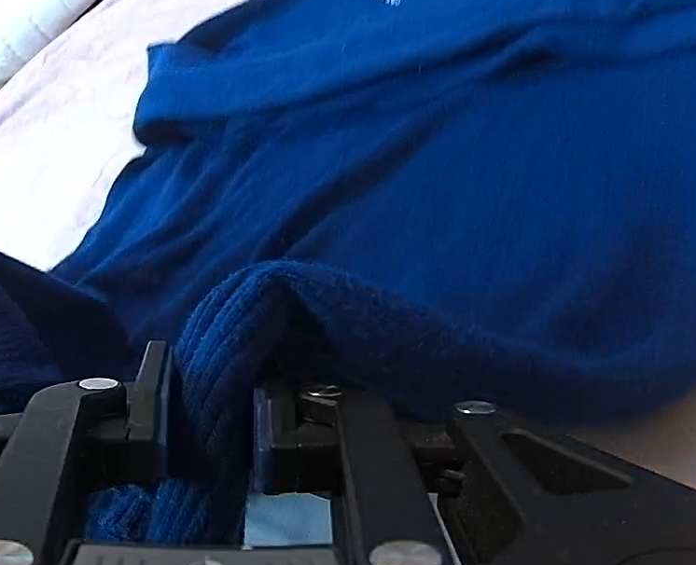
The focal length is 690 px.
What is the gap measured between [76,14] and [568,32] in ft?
2.957

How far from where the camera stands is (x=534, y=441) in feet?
0.291

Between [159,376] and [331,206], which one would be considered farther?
[331,206]

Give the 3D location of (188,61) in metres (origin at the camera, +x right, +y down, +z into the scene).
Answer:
(-0.114, -0.162, 0.484)

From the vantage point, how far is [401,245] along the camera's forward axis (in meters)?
0.283

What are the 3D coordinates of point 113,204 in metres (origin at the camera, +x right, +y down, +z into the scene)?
(-0.153, -0.050, 0.437)

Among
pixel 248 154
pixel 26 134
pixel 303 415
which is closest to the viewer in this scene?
pixel 303 415

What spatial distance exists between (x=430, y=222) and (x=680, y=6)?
0.550ft

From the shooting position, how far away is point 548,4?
1.093 feet

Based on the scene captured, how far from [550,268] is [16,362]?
0.185 metres

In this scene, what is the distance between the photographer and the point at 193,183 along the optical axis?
397mm

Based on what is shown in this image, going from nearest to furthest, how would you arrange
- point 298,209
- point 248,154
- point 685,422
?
point 685,422
point 298,209
point 248,154

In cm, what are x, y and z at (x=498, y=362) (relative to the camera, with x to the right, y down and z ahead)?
(3.3, 1.7, 14.8)

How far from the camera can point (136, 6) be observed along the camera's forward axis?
2.770ft

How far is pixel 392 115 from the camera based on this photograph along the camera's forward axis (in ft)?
1.155

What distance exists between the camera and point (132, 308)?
0.341m

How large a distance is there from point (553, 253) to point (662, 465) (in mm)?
91

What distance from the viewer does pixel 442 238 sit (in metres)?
0.276

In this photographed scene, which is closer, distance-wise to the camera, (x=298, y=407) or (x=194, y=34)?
(x=298, y=407)

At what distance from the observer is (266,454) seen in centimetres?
9.3

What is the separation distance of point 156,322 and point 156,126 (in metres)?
0.160

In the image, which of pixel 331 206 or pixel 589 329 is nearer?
pixel 589 329

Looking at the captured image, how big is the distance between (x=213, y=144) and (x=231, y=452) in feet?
1.060
